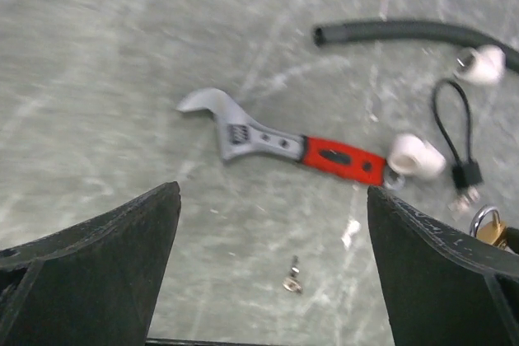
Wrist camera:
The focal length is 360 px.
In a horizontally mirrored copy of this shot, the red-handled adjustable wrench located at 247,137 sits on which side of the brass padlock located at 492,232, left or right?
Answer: right
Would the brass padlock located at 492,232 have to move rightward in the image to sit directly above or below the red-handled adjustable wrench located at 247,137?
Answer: no
